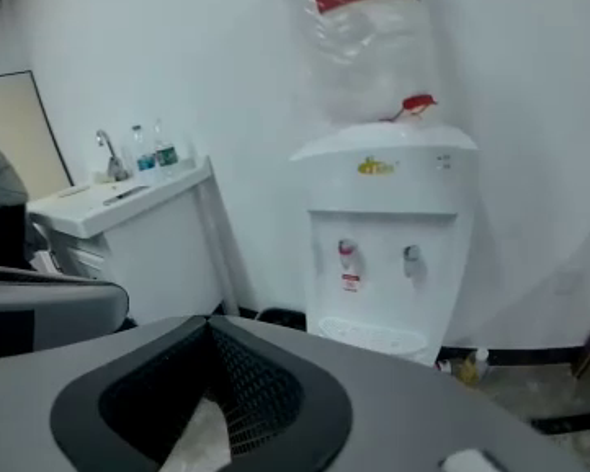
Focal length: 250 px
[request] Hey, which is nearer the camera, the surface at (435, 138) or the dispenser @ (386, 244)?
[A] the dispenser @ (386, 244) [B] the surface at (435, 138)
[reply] B
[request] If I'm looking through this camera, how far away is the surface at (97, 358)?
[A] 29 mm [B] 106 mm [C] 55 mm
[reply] C
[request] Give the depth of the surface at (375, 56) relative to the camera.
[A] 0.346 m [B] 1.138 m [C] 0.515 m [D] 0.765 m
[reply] A
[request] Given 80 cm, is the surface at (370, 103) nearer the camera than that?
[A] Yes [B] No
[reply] A
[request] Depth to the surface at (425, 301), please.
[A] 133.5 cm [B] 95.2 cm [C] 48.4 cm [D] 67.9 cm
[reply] C
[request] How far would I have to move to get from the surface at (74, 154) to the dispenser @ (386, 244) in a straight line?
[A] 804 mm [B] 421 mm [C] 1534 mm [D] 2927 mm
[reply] C
